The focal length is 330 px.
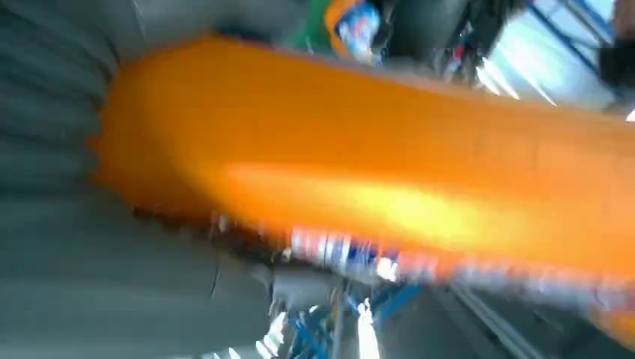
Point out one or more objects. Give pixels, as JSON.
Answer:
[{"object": "bottle", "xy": [375, 172]}]

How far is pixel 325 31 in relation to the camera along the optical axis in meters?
0.667
